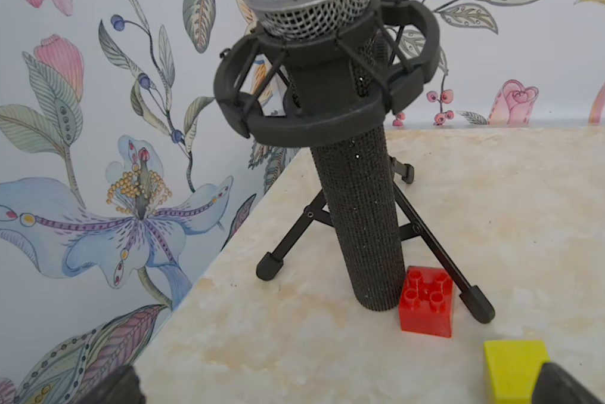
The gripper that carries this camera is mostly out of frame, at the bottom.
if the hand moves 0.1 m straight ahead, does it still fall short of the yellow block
no

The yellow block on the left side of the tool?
no

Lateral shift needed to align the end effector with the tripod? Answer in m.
0.060 m right

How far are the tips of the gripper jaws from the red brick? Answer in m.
approx. 0.170 m

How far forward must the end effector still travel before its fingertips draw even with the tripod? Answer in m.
approx. 0.150 m

